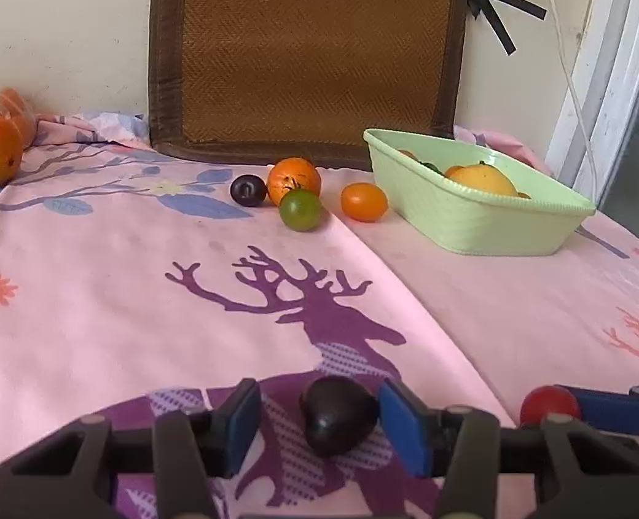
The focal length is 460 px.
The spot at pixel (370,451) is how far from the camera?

I'd estimate 6.3in.

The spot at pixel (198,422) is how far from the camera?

I'd estimate 4.0in.

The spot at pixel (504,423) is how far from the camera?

I'd estimate 6.9in.

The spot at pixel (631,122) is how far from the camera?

I'd estimate 22.8in.

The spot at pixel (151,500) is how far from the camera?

I'd estimate 4.9in.

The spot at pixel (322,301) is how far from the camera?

I'd estimate 9.4in.

